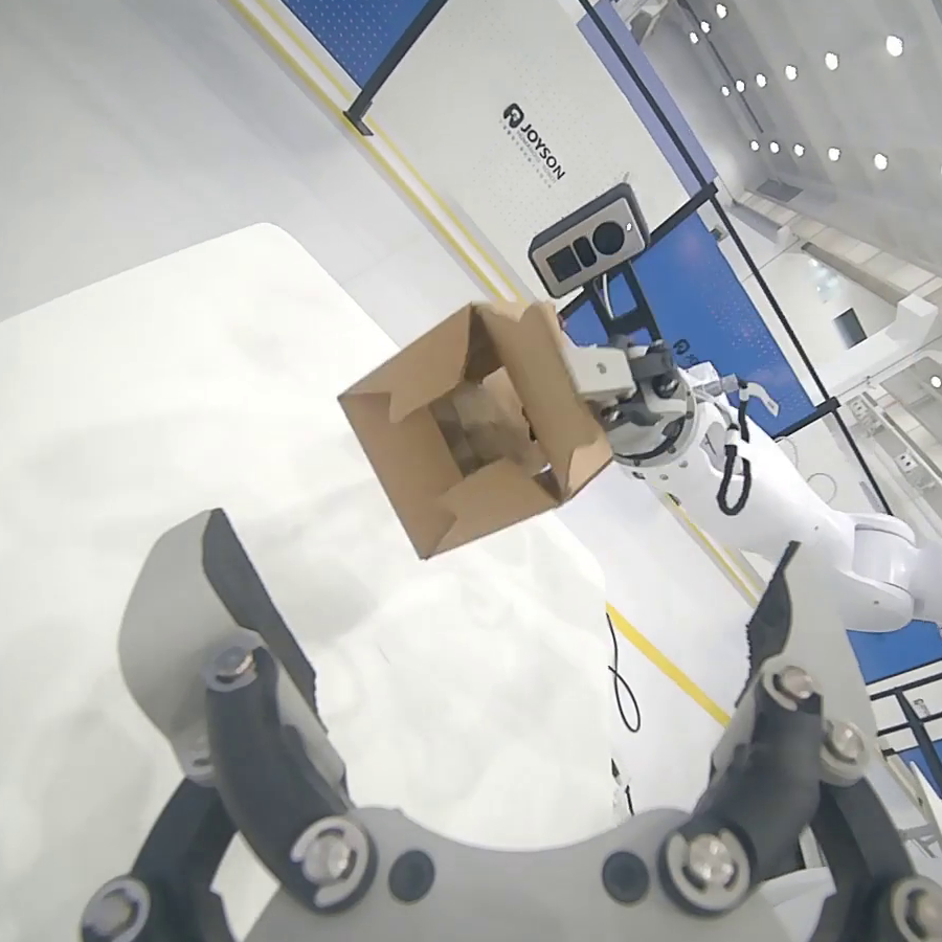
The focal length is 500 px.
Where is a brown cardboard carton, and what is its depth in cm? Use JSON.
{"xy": [474, 428], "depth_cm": 21.1}
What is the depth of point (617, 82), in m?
2.225
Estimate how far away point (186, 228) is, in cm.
125.0
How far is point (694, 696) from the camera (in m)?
2.259
